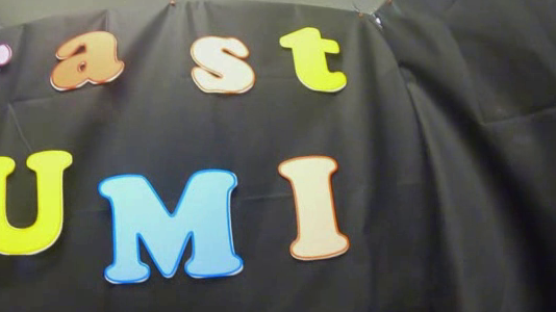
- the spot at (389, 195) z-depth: 99.9 centimetres
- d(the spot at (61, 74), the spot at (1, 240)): 60.3 centimetres
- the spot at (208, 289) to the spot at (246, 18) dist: 107.2 centimetres
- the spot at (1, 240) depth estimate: 63.9 centimetres
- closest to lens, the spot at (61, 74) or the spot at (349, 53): The spot at (61, 74)
